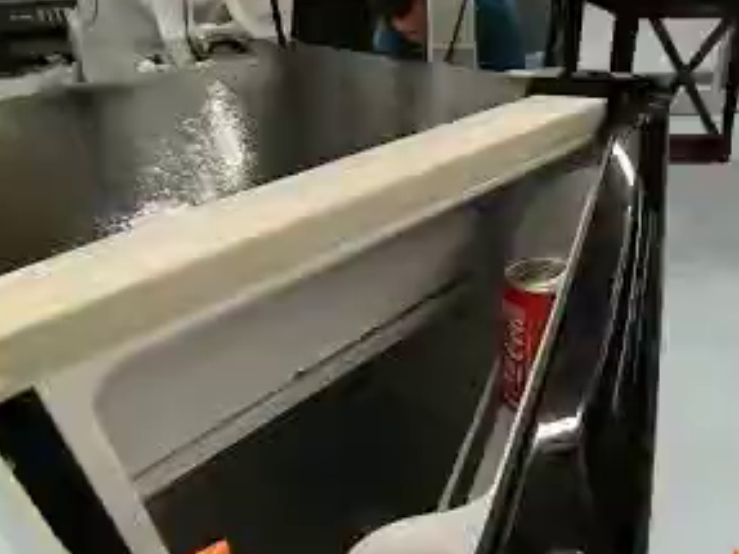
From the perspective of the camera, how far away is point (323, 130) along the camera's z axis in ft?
1.430

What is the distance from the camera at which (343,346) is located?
469 mm

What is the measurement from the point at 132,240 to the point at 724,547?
3.627 ft

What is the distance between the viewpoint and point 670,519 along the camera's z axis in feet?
3.396

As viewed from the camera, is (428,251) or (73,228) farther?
(428,251)

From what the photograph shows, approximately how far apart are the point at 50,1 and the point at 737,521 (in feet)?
18.167

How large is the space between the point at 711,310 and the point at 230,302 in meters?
1.766

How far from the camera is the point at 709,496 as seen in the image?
42.11 inches

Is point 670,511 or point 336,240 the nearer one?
point 336,240

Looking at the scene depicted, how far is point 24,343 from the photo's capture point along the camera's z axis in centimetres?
23.8

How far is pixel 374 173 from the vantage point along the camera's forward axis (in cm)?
34.9

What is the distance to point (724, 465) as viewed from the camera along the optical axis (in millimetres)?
1140

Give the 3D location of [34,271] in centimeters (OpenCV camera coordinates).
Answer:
(-12.8, 0.2, 27.5)

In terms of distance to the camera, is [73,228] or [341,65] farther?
[341,65]

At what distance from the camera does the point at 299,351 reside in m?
0.436

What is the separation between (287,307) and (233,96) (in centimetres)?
19.8

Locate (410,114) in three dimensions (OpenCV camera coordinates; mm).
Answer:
(31, -107, 461)

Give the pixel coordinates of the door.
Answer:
(567,519)
